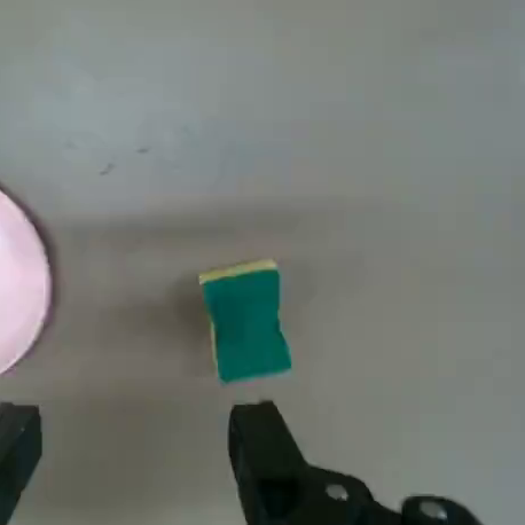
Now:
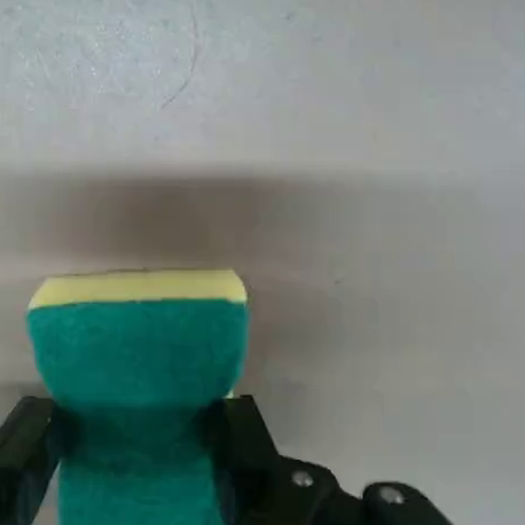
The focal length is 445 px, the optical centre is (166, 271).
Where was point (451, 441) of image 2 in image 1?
[364, 314]
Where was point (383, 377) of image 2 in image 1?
[332, 291]
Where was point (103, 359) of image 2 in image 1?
[232, 294]
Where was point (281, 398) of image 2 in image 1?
[293, 306]
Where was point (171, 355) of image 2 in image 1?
[254, 289]
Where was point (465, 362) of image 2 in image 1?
[362, 280]
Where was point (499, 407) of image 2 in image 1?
[379, 296]
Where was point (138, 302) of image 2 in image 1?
[241, 272]
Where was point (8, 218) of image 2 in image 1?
[182, 252]
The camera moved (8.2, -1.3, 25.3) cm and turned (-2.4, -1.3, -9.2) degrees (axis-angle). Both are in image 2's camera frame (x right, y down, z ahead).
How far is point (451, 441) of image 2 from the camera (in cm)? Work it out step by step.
In image 1: (364, 314)
Lens distortion: small
Without the rotation = (364, 314) rotated by (2.4, 1.3, 9.2) degrees = (367, 328)
Parallax in y = 328 - 441 = -113 px
Pixels from centre = 328 - 271 = 57 px
Depth = (focal length * move down - pixels from centre * move ahead) / parallax = (445 * (-1.3) - 57 * 25.3) / (-113) = (-578.5 - 1442.1) / (-113) = -2020.6 / (-113) = 17.9 cm
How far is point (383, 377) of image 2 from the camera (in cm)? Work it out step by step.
In image 1: (332, 291)
Lens distortion: small
Without the rotation = (332, 291) rotated by (2.4, 1.3, 9.2) degrees = (339, 300)
Parallax in y = 300 - 377 = -77 px
Pixels from centre = 300 - 271 = 29 px
Depth = (focal length * move down - pixels from centre * move ahead) / parallax = (445 * (-1.3) - 29 * 25.3) / (-77) = (-578.5 - 733.7) / (-77) = -1312.2 / (-77) = 17.0 cm
